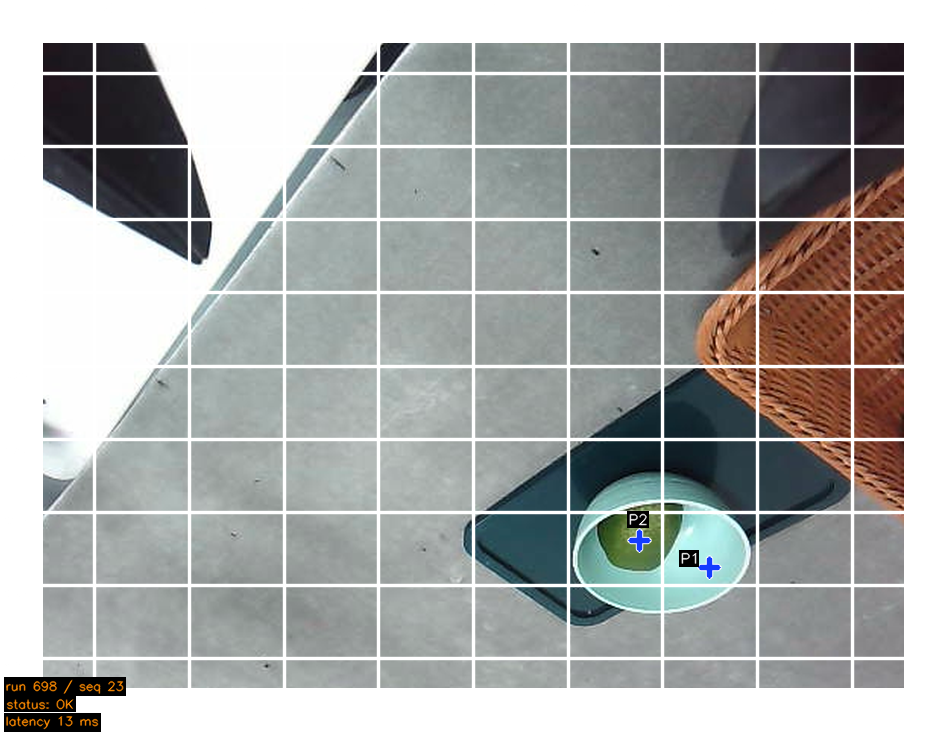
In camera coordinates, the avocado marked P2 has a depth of 508 mm.
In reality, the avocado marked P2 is 56 mm wide.
